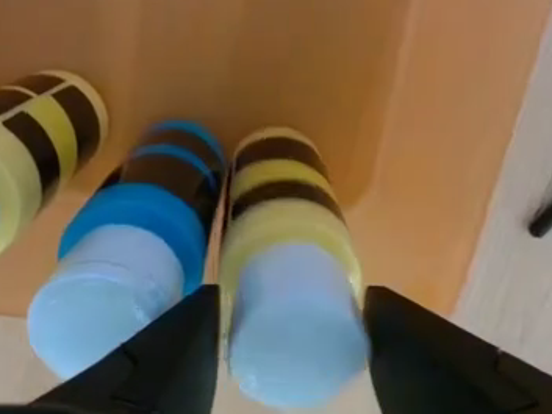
(1) Say the depth of the flat translucent orange tray located at (208,27). (in cm) Number only.
Solution: 16.6
(2) How far is the flat translucent orange tray located at (208,27) to the spot at (504,177) (cm)? Number only.
Solution: 11.9
(3) Need the closer of the pale cap located at (286,294) and the spot at (504,177) to the camera.
Solution: pale cap located at (286,294)
(4) How far does the pale cap located at (286,294) sit from the spot at (80,86) (cm)? Number only.
Solution: 11.1
(5) Depth reading at the spot at (47,271) (cm)? Number only.
Solution: 20.0
(6) Which is nearer to us in this shot, the spot at (529,269) or the spot at (118,61)?
Solution: spot at (118,61)
(7) Which would the camera see as farther away: the spot at (232,358) or the spot at (80,86)?
Solution: spot at (80,86)
